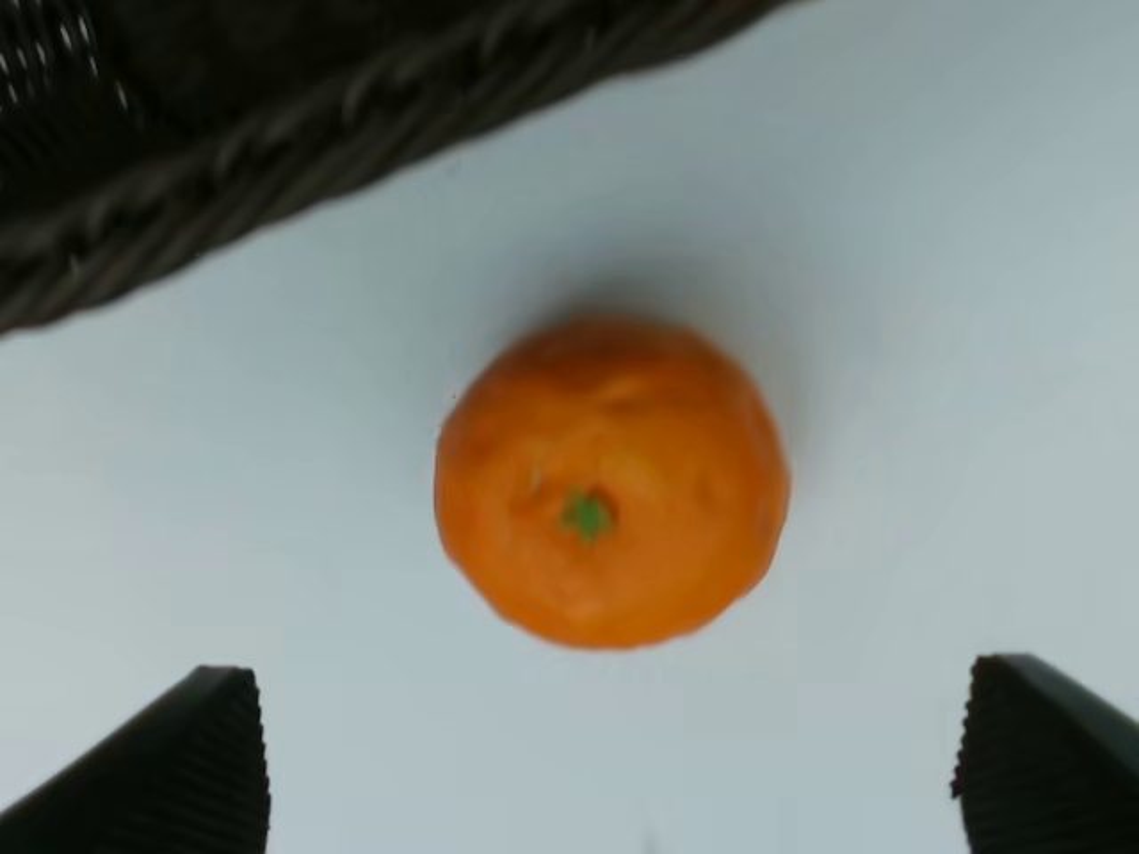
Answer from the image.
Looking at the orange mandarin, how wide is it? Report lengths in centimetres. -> 7.1 centimetres
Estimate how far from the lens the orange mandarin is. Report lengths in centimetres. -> 20.3 centimetres
